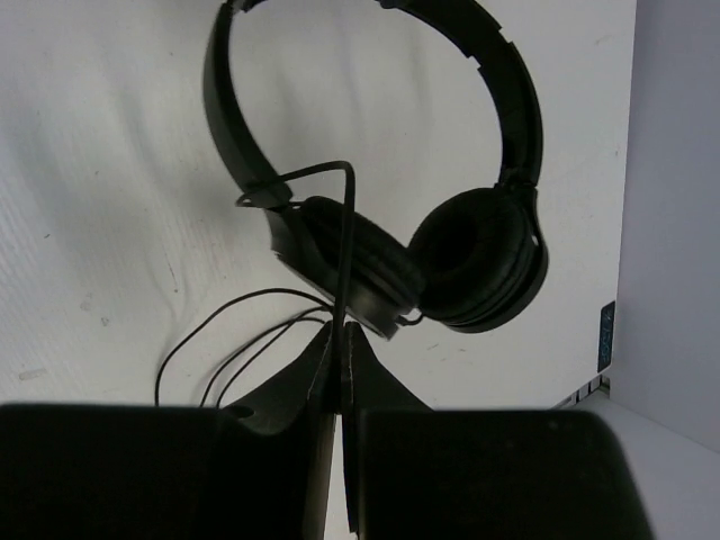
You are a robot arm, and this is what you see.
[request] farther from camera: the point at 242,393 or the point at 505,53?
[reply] point at 242,393
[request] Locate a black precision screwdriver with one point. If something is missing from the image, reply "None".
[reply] None
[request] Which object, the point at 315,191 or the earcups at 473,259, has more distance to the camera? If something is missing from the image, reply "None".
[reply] point at 315,191
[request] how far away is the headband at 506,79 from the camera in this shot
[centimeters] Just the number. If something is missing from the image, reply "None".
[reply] 22.5
